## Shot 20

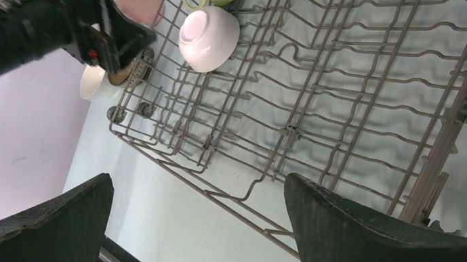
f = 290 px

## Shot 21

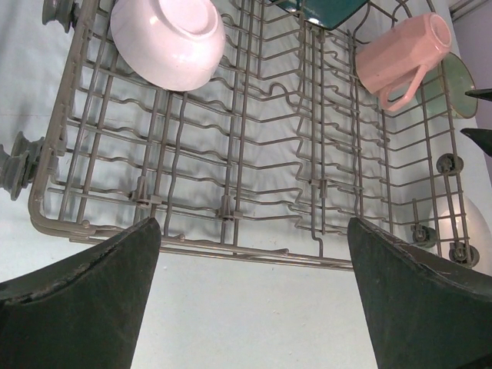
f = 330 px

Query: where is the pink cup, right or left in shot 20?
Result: left
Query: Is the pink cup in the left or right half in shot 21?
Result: right
